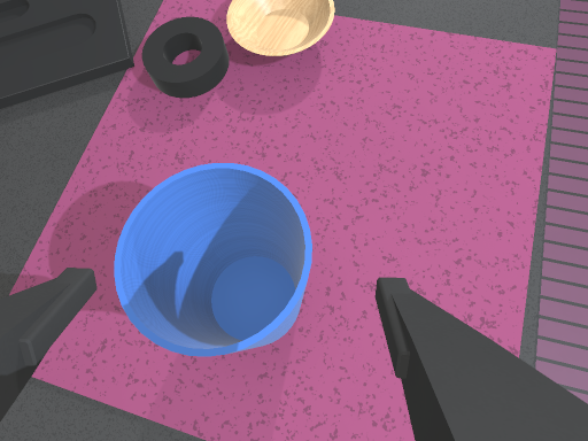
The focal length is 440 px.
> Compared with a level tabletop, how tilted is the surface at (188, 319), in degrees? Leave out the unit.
82
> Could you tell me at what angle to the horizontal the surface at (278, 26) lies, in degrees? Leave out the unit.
0
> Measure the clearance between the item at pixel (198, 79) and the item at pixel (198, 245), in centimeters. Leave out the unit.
13.8
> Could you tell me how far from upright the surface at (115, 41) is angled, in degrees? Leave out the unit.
90
